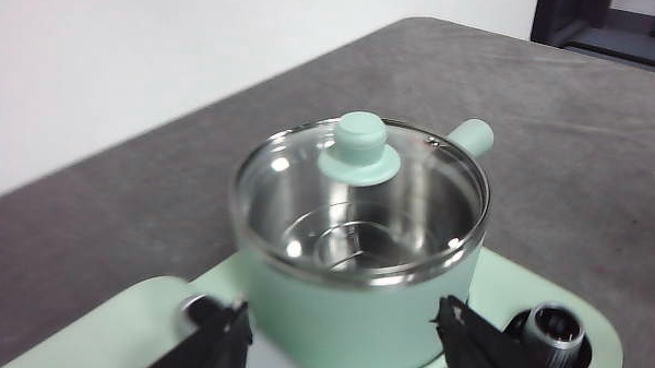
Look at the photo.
<question>How far is the fingertip position from the smooth mint-green plastic knob at pixel column 359, row 161?</question>
<answer>16.9 cm</answer>
